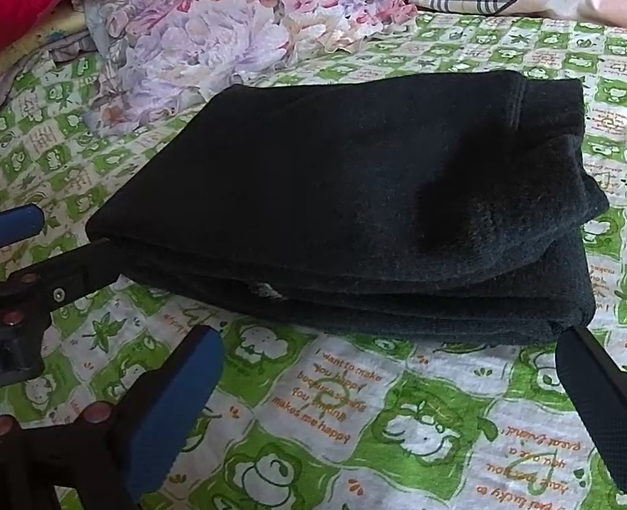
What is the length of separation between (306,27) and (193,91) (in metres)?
0.173

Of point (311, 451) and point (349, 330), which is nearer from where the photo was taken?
point (311, 451)

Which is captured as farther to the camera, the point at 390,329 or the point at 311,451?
the point at 390,329

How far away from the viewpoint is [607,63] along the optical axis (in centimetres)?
28.6

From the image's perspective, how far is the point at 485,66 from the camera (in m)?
0.343

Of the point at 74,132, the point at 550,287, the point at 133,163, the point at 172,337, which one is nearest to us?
the point at 550,287

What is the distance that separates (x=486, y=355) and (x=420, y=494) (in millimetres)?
64

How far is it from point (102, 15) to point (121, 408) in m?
0.533

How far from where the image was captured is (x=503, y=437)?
119 millimetres

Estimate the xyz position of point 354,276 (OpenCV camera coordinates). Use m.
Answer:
(0.014, 0.007, 0.135)

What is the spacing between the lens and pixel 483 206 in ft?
0.389

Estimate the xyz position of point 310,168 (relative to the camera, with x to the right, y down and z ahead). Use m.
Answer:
(-0.002, -0.037, 0.169)

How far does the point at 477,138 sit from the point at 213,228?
0.118m

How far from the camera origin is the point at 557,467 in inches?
4.09

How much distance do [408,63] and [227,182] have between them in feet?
0.988

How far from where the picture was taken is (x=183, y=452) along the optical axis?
139mm

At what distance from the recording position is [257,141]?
20.0cm

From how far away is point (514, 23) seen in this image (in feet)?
1.270

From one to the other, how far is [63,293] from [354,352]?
4.70 inches

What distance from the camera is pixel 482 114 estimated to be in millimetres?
156

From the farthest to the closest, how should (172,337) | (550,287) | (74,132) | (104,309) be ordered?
(74,132)
(104,309)
(172,337)
(550,287)

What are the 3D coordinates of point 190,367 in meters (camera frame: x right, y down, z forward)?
(-0.032, 0.029, 0.097)

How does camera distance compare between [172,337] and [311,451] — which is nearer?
[311,451]
